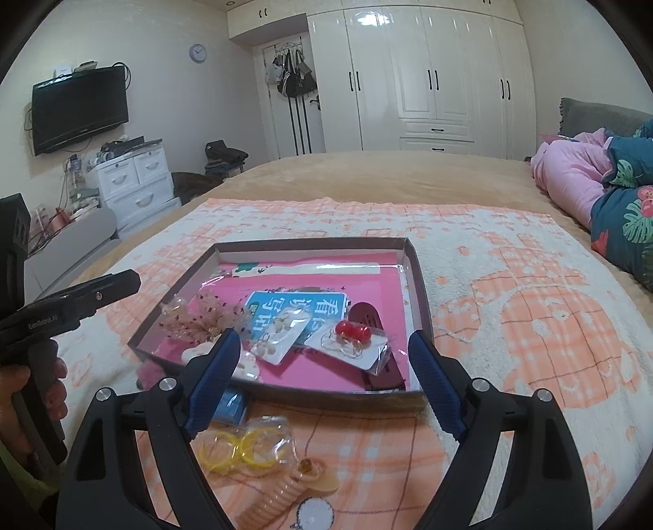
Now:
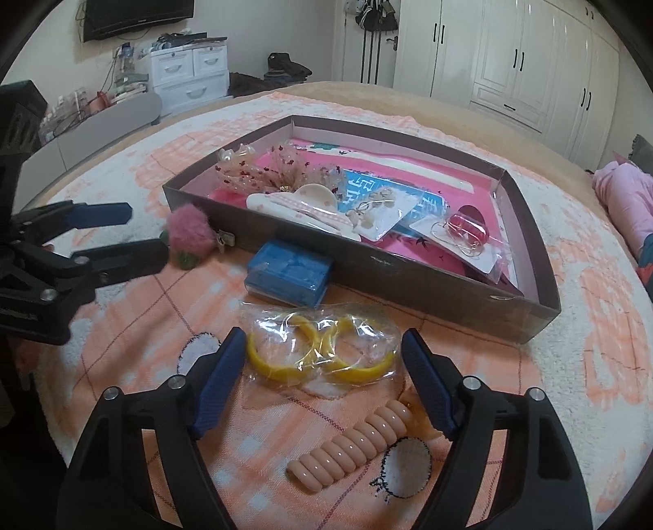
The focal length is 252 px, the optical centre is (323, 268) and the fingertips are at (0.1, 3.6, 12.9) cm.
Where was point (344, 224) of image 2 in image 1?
[248, 361]
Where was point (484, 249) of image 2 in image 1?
[369, 345]
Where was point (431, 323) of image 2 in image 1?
[327, 416]
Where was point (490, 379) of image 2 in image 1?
[380, 453]
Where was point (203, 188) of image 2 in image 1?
[155, 338]
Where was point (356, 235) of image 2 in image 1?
[257, 369]
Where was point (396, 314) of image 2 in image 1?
[298, 417]
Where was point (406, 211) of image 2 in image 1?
[302, 329]
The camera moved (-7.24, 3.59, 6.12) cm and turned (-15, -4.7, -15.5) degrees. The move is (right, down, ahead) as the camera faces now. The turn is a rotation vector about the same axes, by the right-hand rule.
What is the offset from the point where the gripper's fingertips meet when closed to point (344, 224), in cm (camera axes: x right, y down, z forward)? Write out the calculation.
Match in image 1: (248, 361)
Lens distortion: too large to triangulate
Estimated depth ≈ 15.5 cm
Right of the camera = (x - centre x) · depth / focal length = (344 - 323) · 15.5 / 252 = 1.3 cm
Down from the camera = (y - centre y) · depth / focal length = (224 - 268) · 15.5 / 252 = -2.7 cm
From the fingertips = (right, down, depth) - fingertips = (1.3, -2.7, 15.5) - (0.1, 3.6, 12.9) = (1.2, -6.3, 2.6) cm
Between the fingers? no
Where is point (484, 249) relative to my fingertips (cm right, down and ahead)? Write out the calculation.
Match in image 1: (369, 345)
Lens distortion: too large to triangulate
Estimated depth ≈ 15.7 cm
Right of the camera ≈ 11.8 cm
Down from the camera ≈ -1.3 cm
From the fingertips = (right, down, depth) - fingertips = (11.8, -1.3, 15.7) - (0.1, 3.6, 12.9) = (11.7, -4.9, 2.8) cm
Between the fingers? no
